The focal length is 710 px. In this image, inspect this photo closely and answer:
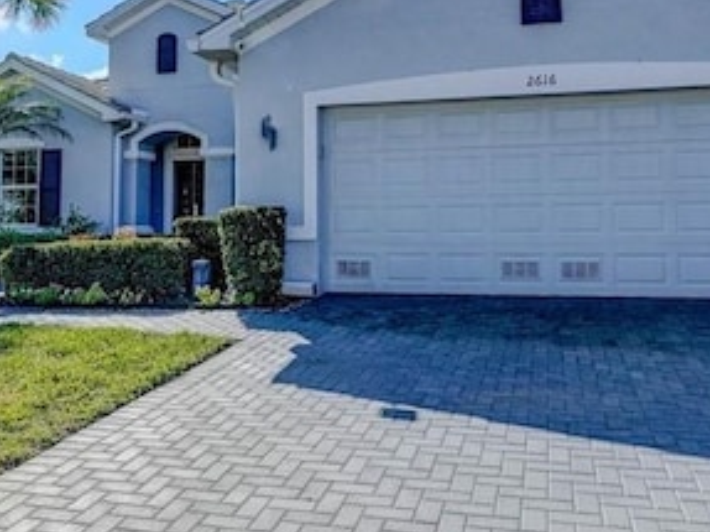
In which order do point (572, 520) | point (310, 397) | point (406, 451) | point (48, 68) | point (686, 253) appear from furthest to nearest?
point (48, 68), point (686, 253), point (310, 397), point (406, 451), point (572, 520)

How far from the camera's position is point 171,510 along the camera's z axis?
3956 millimetres

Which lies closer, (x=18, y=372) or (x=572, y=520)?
(x=572, y=520)

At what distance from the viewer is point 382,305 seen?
32.9 feet

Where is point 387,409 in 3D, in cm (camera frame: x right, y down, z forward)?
(24, 107, 570)

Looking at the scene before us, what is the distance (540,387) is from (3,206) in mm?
16063

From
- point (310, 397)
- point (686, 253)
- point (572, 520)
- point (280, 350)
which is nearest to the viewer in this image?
point (572, 520)

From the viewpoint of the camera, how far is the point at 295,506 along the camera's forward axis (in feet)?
13.1

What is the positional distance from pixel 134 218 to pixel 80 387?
484 inches

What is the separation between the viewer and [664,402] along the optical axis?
5.73 m

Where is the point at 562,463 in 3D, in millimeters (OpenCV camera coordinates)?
(1260, 1171, 4559)

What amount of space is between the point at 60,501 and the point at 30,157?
15.9 metres

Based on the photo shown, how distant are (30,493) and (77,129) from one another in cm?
1494

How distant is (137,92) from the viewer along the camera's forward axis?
1814 cm

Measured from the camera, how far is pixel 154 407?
5.83 meters

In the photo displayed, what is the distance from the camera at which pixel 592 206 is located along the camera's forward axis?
9983 millimetres

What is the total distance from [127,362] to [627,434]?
4468 mm

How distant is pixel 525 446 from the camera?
486cm

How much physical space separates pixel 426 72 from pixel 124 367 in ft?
19.6

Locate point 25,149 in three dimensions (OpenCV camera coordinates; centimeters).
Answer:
(-846, -303, 1781)

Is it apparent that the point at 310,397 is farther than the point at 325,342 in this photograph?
No

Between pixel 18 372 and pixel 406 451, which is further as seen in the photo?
pixel 18 372

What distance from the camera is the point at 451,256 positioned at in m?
10.6
